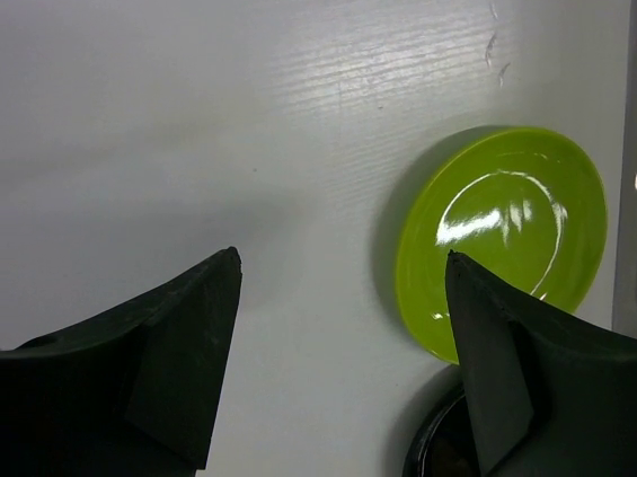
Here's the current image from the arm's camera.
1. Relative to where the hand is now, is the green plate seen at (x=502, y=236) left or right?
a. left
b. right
b
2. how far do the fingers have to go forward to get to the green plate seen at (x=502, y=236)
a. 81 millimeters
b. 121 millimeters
a
